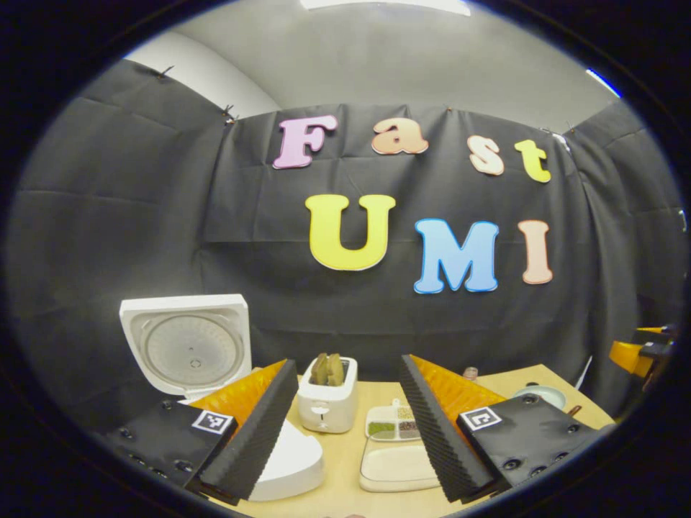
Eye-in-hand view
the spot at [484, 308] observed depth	32 in
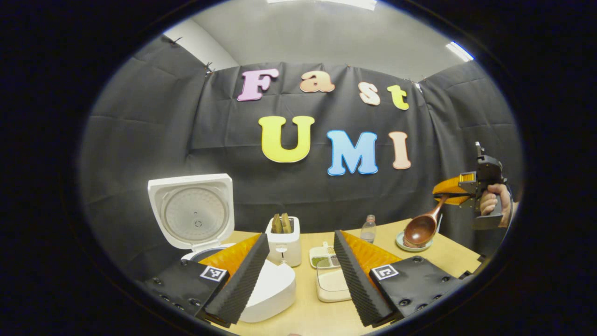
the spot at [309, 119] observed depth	36 in
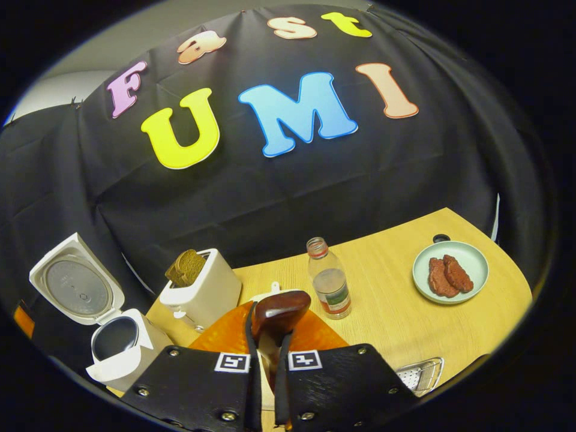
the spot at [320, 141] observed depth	22 in
